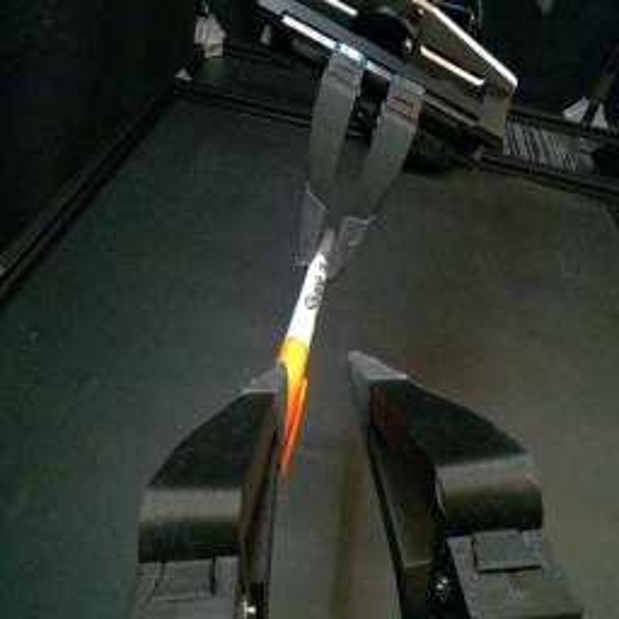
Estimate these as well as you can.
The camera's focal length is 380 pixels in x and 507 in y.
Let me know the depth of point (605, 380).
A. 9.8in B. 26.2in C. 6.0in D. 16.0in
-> D.
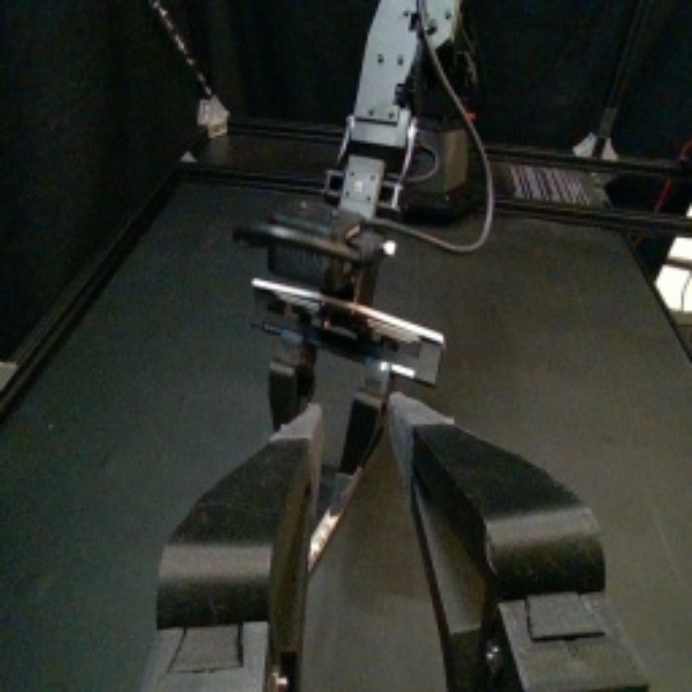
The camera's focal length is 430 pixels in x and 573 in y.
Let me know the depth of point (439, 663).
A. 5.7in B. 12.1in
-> B.
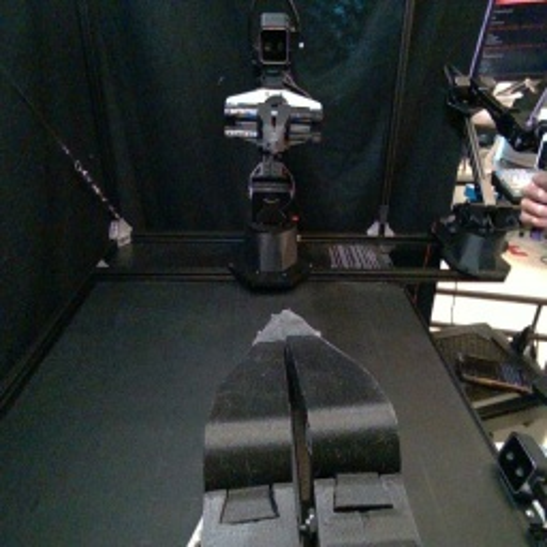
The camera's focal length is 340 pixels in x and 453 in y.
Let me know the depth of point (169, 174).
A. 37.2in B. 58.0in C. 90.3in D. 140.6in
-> A.
